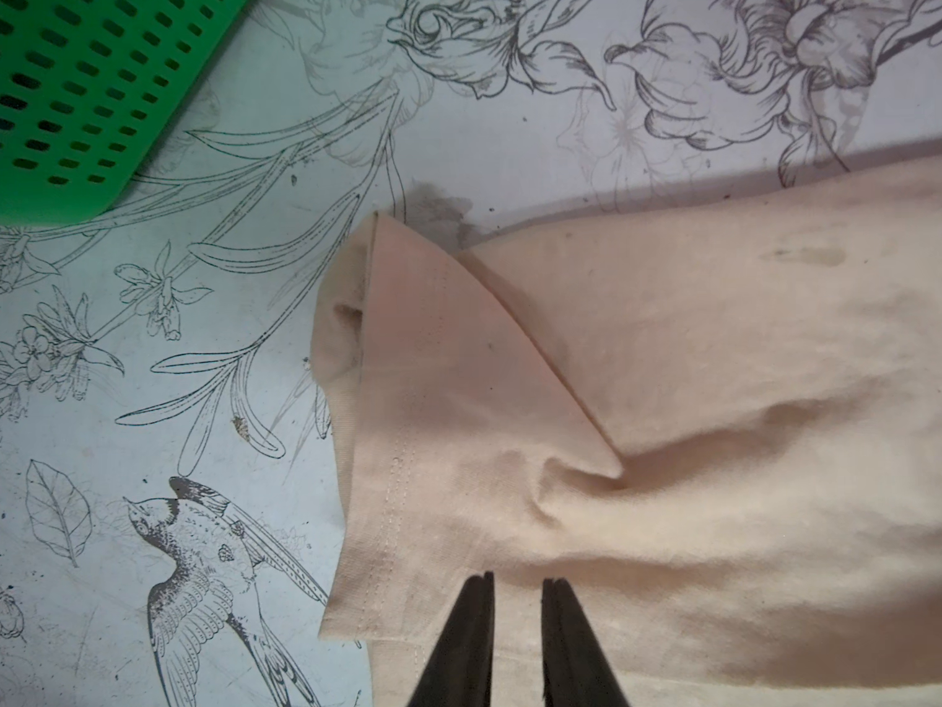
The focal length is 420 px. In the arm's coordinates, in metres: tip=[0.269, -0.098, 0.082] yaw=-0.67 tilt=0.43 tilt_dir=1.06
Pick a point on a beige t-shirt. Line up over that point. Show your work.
Beige t-shirt: at (780, 414)
Where the gripper would land: (530, 515)
Offset right in the picture ≈ 0.081 m
Offset up in the picture ≈ 0.033 m
Picture right, in the arm's axes = (cos(yaw), sin(yaw)) = (cos(-0.67), sin(-0.67)) = (0.784, -0.621)
Picture up, in the arm's axes = (-sin(yaw), cos(yaw)) = (0.621, 0.784)
Move = offset right × picture right + offset up × picture up = 0.081 × (0.784, -0.621) + 0.033 × (0.621, 0.784) = (0.084, -0.024) m
Goal = tip + move = (0.269, -0.098) + (0.084, -0.024) = (0.353, -0.122) m
Distance to move = √(0.084² + (-0.024)²) = 0.087 m
Already lined up (within 0.02 m)? 0.087 ≥ 0.02, so no
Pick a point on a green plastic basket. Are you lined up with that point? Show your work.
Green plastic basket: at (69, 79)
Where the gripper would land: (530, 515)
Offset right in the picture ≈ -0.143 m
Offset up in the picture ≈ 0.133 m
Picture right, in the arm's axes = (cos(yaw), sin(yaw)) = (cos(-0.67), sin(-0.67)) = (0.784, -0.621)
Picture up, in the arm's axes = (-sin(yaw), cos(yaw)) = (0.621, 0.784)
Move = offset right × picture right + offset up × picture up = -0.143 × (0.784, -0.621) + 0.133 × (0.621, 0.784) = (-0.030, 0.193) m
Goal = tip + move = (0.269, -0.098) + (-0.030, 0.193) = (0.239, 0.095) m
Distance to move = √((-0.030)² + 0.193²) = 0.195 m
Lined up (within 0.02 m)? 0.195 ≥ 0.02, so no
